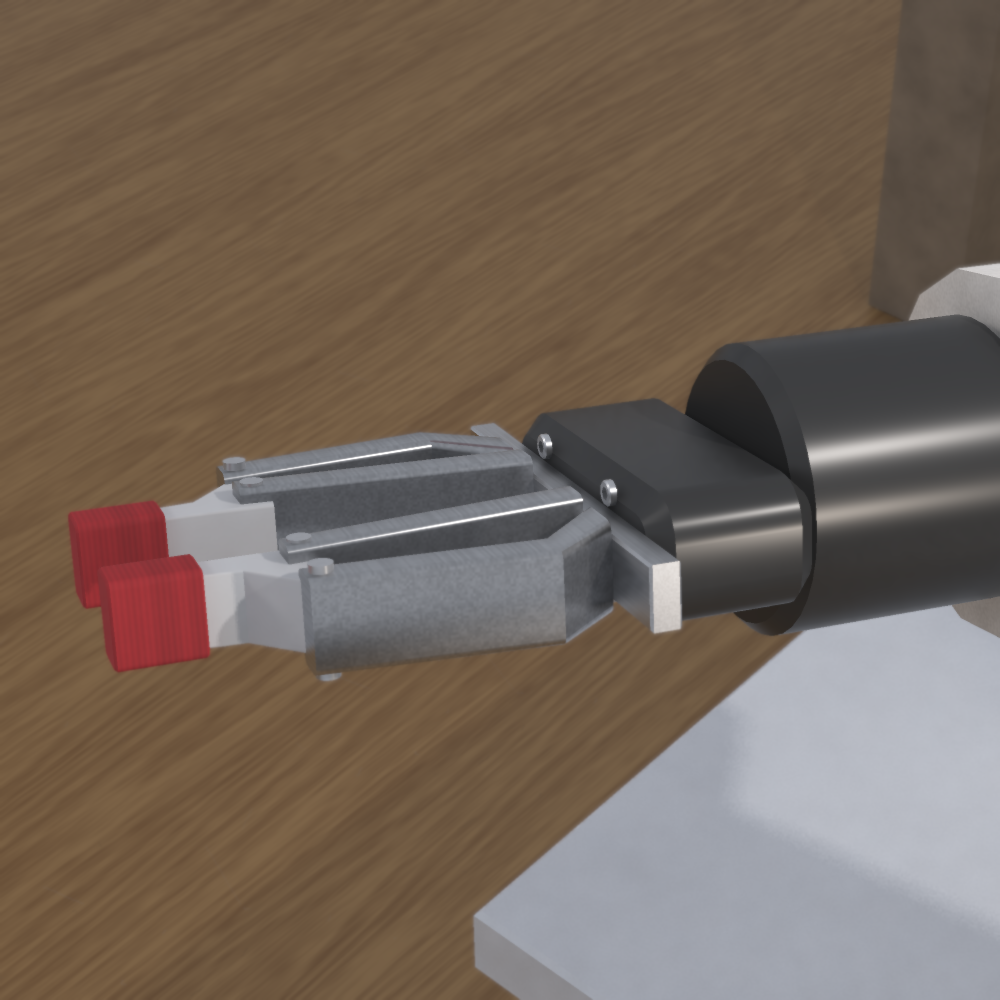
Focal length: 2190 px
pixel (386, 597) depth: 37.1 cm
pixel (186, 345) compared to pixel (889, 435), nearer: Pixel (889, 435)
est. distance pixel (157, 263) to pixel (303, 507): 179.1 cm
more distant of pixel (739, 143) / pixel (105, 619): Pixel (739, 143)
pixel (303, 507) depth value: 41.9 cm
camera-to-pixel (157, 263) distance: 216.8 cm
